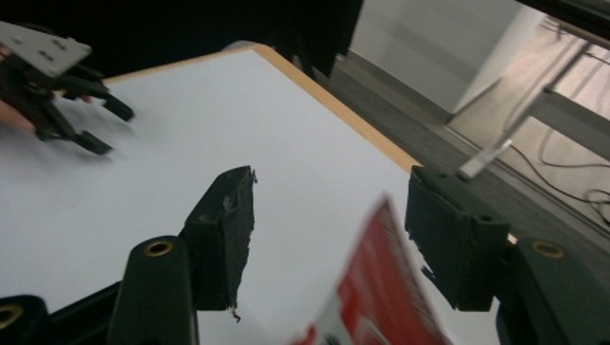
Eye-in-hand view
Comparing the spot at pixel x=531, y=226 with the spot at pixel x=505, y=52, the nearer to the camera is the spot at pixel x=531, y=226.
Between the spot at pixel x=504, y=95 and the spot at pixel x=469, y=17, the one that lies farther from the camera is the spot at pixel x=504, y=95.
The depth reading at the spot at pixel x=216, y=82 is 0.6m.
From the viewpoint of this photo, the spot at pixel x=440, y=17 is 1.6m away.
